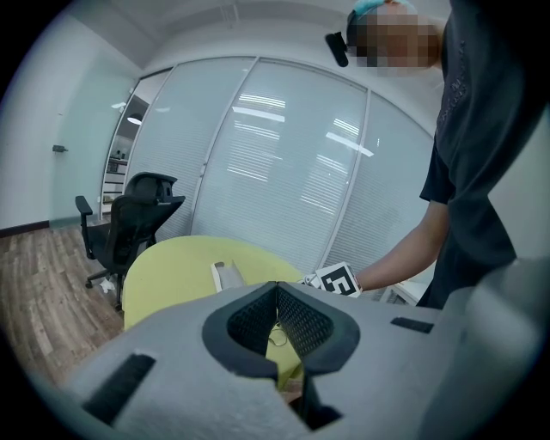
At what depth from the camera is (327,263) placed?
945mm

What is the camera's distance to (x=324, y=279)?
234 millimetres

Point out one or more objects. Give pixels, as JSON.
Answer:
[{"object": "black office chair", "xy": [129, 224]}]

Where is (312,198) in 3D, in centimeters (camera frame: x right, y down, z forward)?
(26.3, -14.4, 90.3)

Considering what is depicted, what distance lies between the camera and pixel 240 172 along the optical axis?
903 millimetres

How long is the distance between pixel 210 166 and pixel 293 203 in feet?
2.300

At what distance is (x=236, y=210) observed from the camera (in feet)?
3.077

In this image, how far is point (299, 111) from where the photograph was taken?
32.58 inches

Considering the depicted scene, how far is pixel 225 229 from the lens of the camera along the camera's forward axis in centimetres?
95.8

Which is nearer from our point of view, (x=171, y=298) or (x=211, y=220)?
(x=171, y=298)

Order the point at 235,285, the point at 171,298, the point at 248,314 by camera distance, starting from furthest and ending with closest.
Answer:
the point at 235,285 → the point at 171,298 → the point at 248,314

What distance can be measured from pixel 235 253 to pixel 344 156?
1.004 meters

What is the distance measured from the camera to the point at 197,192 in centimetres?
91.7

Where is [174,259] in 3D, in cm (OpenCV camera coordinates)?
(-42.0, 17.1, 44.9)

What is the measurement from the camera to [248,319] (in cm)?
6.6

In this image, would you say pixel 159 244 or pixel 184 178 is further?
pixel 184 178

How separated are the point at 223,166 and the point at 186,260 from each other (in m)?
0.718

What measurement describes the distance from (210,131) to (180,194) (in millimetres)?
566
